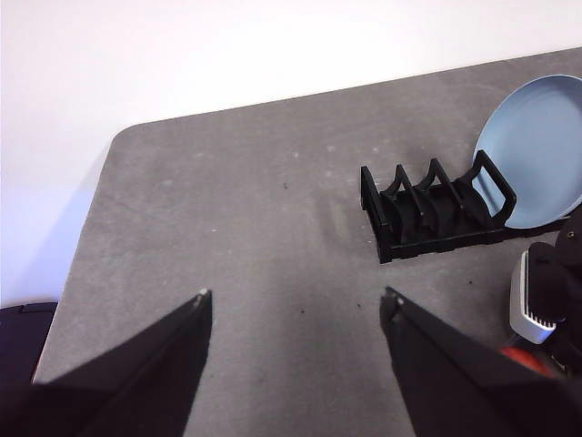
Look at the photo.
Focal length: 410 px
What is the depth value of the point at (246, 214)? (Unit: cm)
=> 66.9 cm
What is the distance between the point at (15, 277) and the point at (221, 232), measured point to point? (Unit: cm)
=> 86.8 cm
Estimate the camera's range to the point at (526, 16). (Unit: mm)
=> 850 mm
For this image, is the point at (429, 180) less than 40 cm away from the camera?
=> no
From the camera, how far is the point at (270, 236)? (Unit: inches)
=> 24.8 in
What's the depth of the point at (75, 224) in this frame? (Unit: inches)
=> 41.7 in
